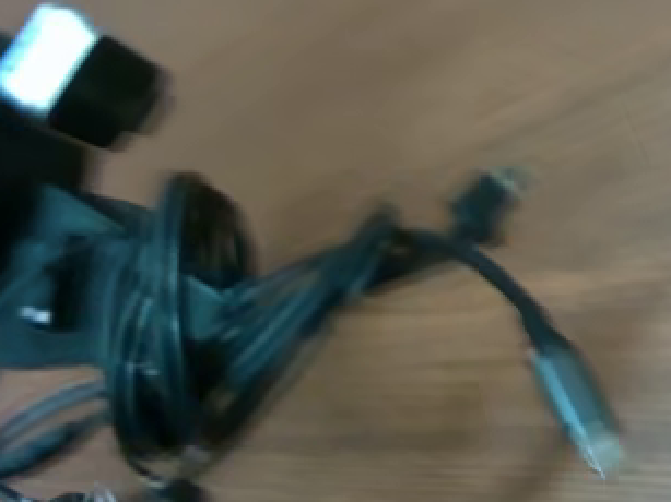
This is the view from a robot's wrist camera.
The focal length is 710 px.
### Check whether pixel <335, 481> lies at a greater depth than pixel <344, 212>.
no

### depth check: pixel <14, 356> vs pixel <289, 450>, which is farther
pixel <289, 450>

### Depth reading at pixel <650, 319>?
274 mm

